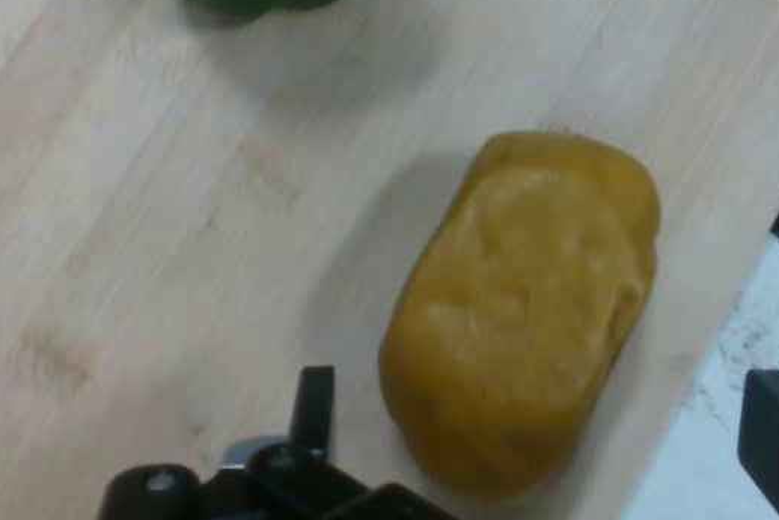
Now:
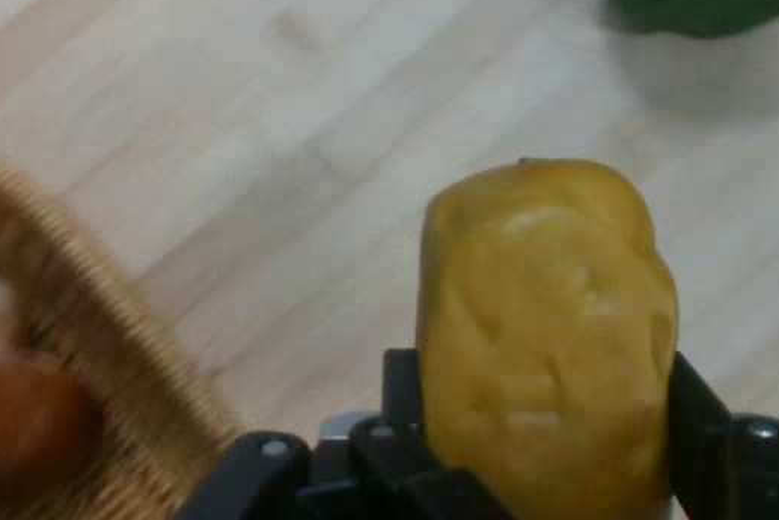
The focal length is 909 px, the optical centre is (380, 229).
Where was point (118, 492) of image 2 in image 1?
out of view
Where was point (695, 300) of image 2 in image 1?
hidden
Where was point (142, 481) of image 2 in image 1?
out of view
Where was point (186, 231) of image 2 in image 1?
out of view
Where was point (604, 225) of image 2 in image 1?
moved
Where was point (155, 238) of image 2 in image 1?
out of view
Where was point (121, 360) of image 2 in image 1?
out of view
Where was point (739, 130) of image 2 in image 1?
[393, 106]
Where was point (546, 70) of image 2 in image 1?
[136, 105]
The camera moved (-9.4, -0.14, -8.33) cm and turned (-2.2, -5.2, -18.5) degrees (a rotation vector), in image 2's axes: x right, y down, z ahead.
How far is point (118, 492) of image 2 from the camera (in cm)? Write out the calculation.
In image 1: out of view, so can't triangulate
Estimated depth ≈ 33.8 cm
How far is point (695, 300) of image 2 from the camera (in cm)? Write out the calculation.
In image 1: hidden, so can't triangulate
Estimated depth ≈ 33.5 cm
